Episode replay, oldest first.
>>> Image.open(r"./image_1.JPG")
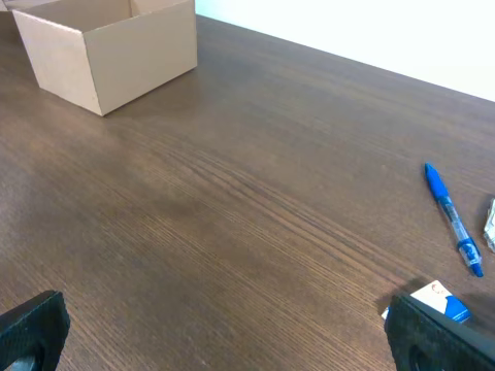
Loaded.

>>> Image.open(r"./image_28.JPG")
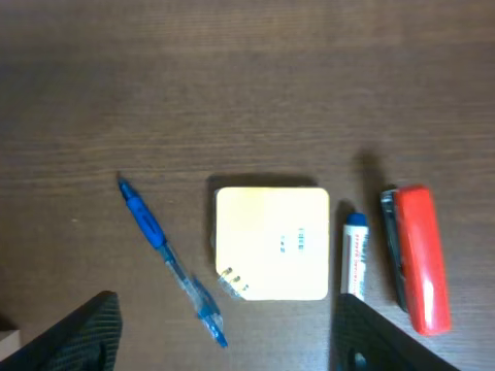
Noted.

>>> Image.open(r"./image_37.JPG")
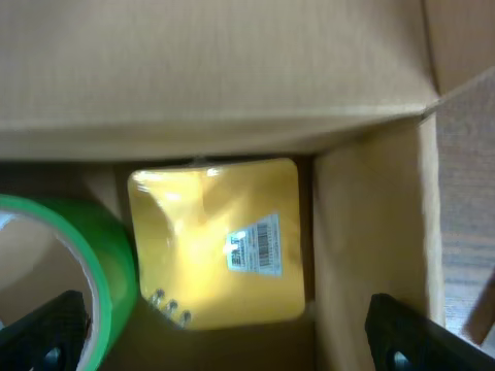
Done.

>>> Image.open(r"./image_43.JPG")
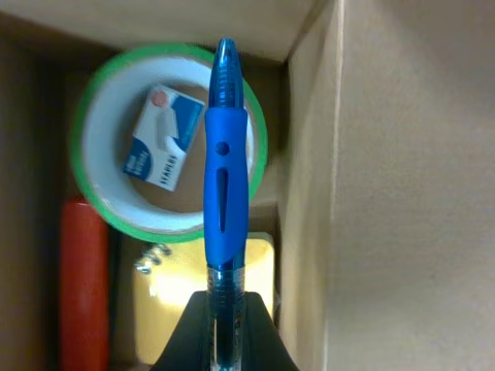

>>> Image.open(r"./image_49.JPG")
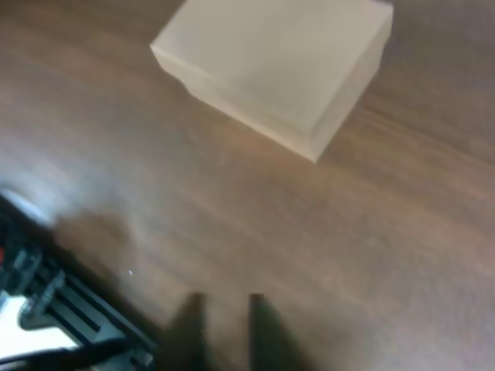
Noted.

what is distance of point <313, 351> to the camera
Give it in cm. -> 33.6 cm
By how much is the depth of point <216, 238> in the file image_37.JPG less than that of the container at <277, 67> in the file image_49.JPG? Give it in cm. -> 15.5 cm
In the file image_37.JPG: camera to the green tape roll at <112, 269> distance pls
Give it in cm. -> 13.4 cm
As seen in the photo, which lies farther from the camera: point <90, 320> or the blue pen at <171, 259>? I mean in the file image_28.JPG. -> The blue pen at <171, 259>
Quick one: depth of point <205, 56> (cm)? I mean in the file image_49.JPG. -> 33.1 cm
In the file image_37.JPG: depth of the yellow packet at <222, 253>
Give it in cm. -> 15.6 cm
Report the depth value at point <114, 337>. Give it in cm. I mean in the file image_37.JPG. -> 14.0 cm
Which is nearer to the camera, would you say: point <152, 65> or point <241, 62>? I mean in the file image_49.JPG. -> Point <241, 62>
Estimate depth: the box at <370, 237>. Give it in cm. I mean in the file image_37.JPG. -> 11.5 cm
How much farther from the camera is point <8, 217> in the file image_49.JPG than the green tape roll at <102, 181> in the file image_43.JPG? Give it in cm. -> 28.4 cm
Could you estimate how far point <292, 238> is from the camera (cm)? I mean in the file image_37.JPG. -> 16.1 cm
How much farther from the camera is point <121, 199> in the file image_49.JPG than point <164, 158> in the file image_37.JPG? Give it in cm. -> 27.6 cm
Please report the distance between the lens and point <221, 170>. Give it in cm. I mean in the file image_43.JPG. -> 8.4 cm
